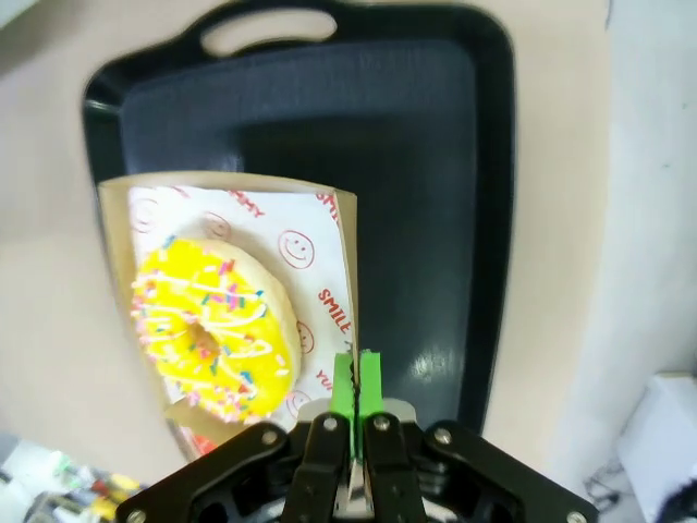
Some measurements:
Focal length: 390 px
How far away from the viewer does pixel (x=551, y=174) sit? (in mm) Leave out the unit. 233
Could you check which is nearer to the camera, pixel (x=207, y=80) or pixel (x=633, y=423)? pixel (x=207, y=80)
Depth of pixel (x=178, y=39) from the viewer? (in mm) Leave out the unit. 198
